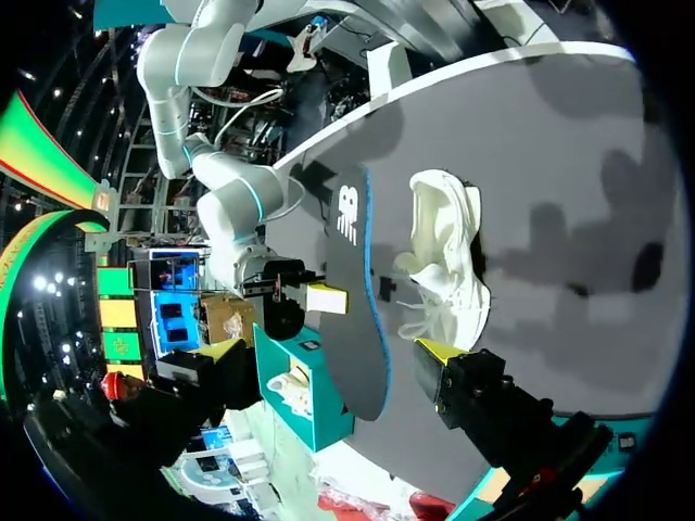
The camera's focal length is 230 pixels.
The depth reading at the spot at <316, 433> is 0.45 m.
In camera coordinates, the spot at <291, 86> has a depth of 2.43 m.
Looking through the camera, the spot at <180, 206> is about 1.77 m away.
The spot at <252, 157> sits 2.38 m from the camera.
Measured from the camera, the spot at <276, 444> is 3.20 m away.
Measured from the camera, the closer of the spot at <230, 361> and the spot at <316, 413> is the spot at <230, 361>.
